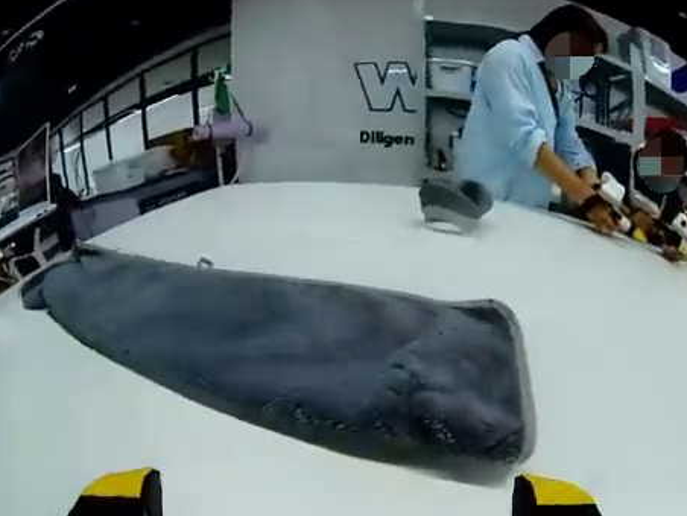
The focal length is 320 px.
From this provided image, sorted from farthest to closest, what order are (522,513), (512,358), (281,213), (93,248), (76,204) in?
(76,204)
(281,213)
(93,248)
(512,358)
(522,513)

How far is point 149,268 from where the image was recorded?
0.347m

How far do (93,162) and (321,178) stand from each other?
13.785 ft

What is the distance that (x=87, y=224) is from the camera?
2.055 m

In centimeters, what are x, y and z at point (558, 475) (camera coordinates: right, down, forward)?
(13.1, 11.9, 12.5)

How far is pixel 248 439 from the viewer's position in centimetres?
16.5

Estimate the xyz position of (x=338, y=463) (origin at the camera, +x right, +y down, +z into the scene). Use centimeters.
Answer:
(-0.3, 11.2, 15.0)

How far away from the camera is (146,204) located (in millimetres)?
1990

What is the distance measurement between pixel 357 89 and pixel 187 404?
2749 millimetres

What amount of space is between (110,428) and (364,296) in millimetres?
235

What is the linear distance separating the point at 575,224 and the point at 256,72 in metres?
2.644

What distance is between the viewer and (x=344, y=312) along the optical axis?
252mm

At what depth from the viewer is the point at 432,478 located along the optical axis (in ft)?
0.451

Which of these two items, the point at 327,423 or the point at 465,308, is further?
the point at 465,308

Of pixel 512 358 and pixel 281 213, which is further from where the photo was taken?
pixel 281 213

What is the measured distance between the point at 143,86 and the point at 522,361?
16.129ft

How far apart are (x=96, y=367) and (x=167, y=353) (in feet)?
0.308

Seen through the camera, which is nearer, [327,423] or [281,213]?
[327,423]

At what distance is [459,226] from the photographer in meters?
0.555

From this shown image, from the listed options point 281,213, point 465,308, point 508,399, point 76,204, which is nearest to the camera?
point 508,399

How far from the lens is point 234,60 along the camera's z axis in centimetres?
237.6

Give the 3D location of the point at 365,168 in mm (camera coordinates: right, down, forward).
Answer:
(186, -774, 2669)

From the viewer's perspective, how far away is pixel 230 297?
272 mm
